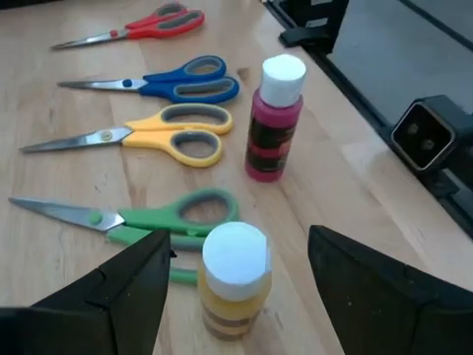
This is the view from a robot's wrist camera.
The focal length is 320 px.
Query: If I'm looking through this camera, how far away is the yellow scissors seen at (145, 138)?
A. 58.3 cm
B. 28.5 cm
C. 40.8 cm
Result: B
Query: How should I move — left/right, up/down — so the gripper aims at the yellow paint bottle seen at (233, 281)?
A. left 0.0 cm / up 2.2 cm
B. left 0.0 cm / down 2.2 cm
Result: B
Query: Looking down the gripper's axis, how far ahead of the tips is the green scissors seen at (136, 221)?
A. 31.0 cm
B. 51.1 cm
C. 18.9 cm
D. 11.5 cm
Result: D
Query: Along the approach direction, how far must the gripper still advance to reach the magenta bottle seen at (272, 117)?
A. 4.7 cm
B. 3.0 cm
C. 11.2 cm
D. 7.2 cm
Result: C
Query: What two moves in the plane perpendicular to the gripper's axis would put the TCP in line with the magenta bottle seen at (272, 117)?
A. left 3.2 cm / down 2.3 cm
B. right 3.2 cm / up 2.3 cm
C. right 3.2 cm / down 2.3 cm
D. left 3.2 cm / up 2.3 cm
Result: B
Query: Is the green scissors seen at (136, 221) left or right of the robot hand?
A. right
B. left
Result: B
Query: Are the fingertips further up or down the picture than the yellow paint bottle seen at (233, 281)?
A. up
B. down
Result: A
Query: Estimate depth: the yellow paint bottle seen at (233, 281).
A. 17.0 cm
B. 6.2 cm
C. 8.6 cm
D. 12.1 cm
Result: D
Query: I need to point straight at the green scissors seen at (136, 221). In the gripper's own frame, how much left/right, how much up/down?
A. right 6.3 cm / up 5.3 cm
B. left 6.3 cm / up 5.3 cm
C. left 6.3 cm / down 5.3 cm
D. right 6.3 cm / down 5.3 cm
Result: C
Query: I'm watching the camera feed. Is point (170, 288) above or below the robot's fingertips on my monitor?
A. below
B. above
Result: A
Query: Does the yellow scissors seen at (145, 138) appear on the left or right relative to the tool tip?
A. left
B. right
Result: A
